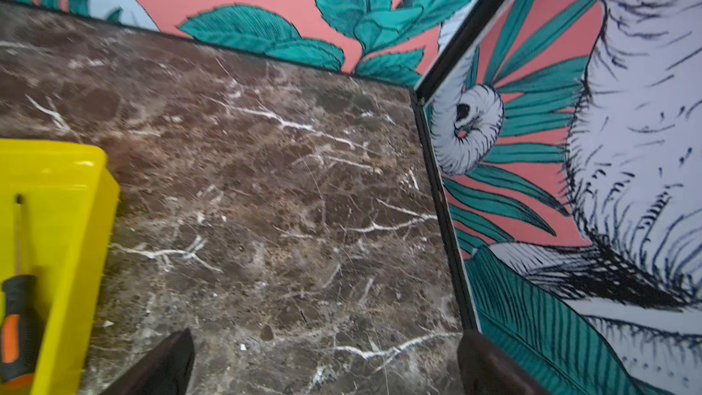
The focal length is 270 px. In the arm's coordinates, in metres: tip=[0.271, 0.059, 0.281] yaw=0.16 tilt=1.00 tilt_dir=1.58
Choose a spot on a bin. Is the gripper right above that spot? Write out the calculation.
Bin: pixel (81, 234)
Spot straight below the gripper: (271, 349)
Gap right in the picture ≈ -0.195 m
Gap up in the picture ≈ 0.091 m
Picture right, in the arm's axes = (cos(yaw), sin(yaw)) = (cos(0.16), sin(0.16)) = (0.987, 0.159)
Picture up, in the arm's axes = (-sin(yaw), cos(yaw)) = (-0.159, 0.987)
Move = gap right × picture right + gap up × picture up = -0.195 × (0.987, 0.159) + 0.091 × (-0.159, 0.987) = (-0.207, 0.059) m
New position = tip + move = (0.271, 0.059) + (-0.207, 0.059) = (0.064, 0.118) m
Distance to move = √((-0.207)² + 0.059²) = 0.215 m
Lined up (within 0.02 m)? 0.215 ≥ 0.02, so no
